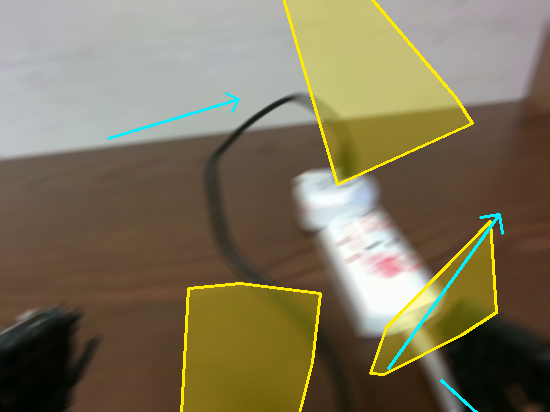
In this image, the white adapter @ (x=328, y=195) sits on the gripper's right.
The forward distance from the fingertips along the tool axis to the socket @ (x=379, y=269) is 169 mm.
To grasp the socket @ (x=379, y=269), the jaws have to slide right.
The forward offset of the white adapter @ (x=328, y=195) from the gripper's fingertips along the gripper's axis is 231 mm.
